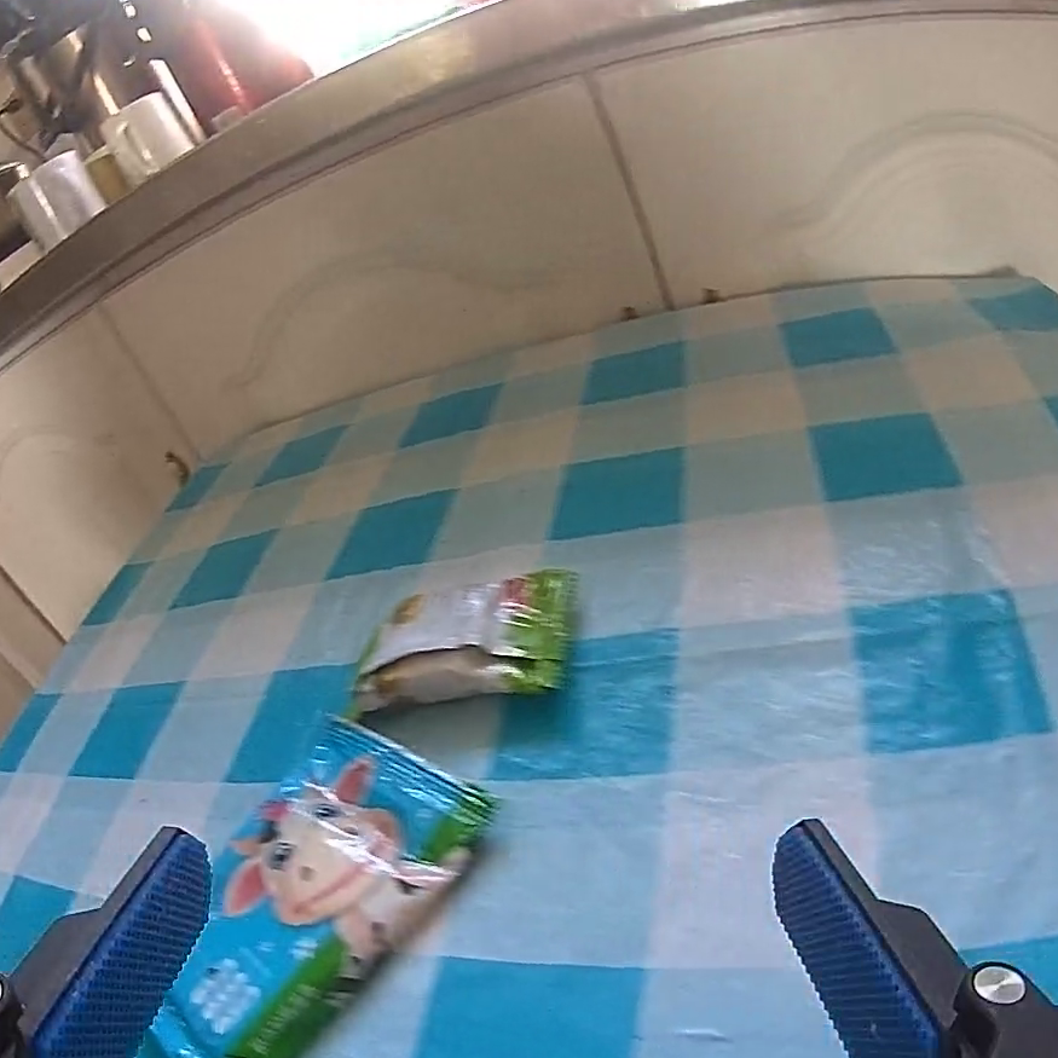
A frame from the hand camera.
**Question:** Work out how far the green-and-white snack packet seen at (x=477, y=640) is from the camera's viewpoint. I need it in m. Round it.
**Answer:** 0.24

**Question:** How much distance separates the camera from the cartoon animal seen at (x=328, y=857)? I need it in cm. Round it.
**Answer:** 21

